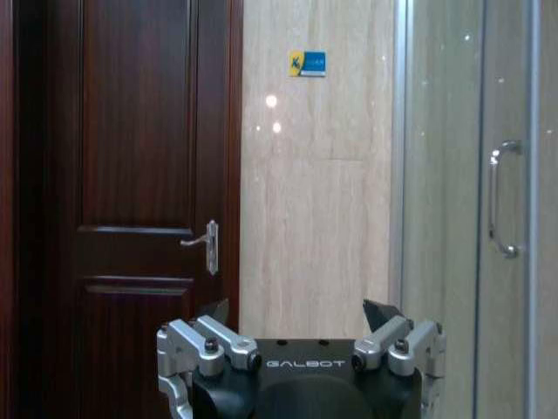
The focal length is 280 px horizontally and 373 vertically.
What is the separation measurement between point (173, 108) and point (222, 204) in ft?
1.217

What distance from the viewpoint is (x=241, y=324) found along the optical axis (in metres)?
0.973

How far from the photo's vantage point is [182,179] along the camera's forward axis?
1.078 m

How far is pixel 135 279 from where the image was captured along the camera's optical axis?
1.071m

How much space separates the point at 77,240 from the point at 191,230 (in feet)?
1.441

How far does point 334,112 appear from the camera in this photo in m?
0.989

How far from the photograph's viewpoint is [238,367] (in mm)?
123

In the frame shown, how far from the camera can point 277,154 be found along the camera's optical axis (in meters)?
0.983

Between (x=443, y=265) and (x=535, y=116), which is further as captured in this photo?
(x=443, y=265)

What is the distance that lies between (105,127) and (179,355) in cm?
116.5

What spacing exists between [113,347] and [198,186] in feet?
1.856

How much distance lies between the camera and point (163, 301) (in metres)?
1.071

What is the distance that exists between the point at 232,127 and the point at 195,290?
481mm

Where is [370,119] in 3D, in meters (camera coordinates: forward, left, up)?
(0.991, -0.309, 0.245)

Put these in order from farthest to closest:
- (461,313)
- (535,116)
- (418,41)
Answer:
(418,41) → (461,313) → (535,116)

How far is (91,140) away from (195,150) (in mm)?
405

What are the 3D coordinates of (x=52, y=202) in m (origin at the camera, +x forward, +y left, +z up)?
(1.068, 0.880, 0.029)

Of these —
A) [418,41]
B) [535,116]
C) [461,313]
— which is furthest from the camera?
[418,41]

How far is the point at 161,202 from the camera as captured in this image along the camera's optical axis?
3.530 feet

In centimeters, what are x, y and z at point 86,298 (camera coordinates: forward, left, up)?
(106.8, 75.0, -24.6)

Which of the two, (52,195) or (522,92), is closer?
(522,92)

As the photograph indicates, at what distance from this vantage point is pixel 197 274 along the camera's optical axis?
1.072 meters

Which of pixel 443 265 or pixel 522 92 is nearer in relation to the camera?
pixel 522 92
